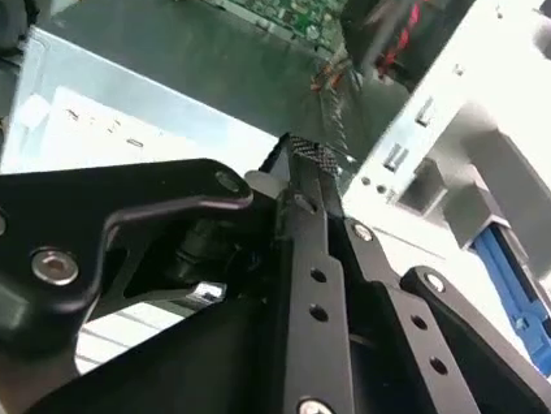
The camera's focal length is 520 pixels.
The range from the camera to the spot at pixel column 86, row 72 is 8.0 in.
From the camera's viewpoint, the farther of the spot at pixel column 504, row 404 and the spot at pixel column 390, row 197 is the spot at pixel column 390, row 197.
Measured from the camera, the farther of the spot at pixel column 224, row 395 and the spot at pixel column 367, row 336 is the spot at pixel column 367, row 336.
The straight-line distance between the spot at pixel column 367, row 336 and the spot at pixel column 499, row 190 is 10.8 in.
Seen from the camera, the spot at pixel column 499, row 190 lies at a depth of 13.4 in.
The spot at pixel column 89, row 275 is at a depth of 2.9 in.
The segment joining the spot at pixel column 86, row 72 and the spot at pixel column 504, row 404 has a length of 7.2 in.
